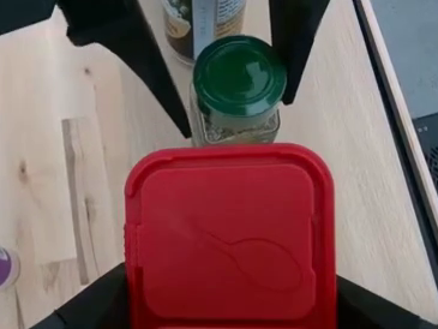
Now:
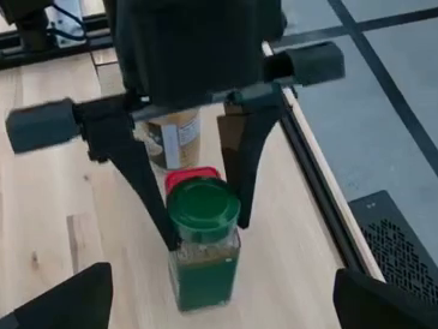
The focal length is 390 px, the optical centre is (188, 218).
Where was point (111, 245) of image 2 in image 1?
[115, 158]
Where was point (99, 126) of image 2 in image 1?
moved
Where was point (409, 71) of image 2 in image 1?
out of view
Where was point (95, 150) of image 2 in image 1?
moved
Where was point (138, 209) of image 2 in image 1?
[150, 115]
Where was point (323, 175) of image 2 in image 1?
[389, 87]
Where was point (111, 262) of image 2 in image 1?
[114, 179]
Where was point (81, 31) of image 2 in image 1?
out of view
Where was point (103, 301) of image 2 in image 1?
on the gripper
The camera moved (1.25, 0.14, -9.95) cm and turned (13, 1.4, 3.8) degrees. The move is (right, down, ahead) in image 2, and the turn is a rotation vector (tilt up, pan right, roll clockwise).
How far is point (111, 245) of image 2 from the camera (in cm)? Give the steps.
In image 1: (115, 158)
Lens distortion: small
Without the rotation = (115, 158) rotated by (-13, -1.4, -3.8) degrees = (105, 252)
Disparity in y = 252 - 245 = 7 px, too small to triangulate
Estimated depth ≈ 54.9 cm
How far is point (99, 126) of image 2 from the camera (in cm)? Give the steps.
In image 1: it moved, so can't triangulate
Estimated depth ≈ 19.5 cm
